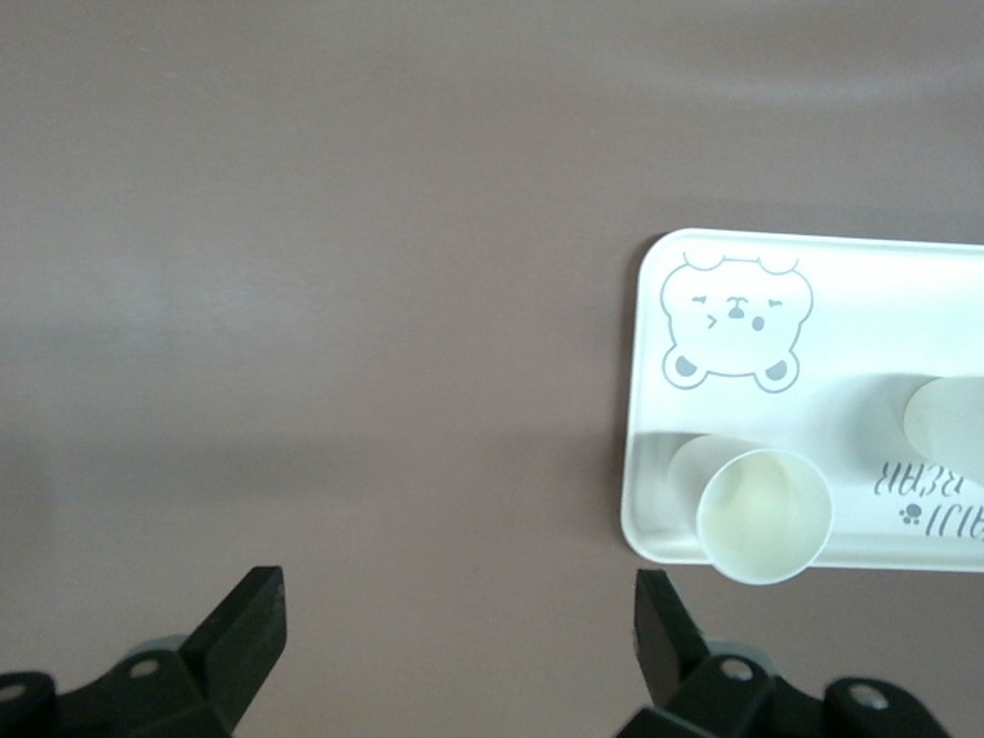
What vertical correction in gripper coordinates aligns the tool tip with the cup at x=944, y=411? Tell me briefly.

Move the gripper 22 mm up.

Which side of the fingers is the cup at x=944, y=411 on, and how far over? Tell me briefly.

289 mm right, roughly.

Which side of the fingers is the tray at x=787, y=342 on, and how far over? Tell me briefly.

205 mm right, roughly.

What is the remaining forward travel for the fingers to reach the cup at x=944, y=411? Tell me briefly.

Around 207 mm to go.

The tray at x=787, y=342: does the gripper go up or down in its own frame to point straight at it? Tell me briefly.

It's up in the gripper's frame.

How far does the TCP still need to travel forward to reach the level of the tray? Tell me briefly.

Estimated 240 mm.

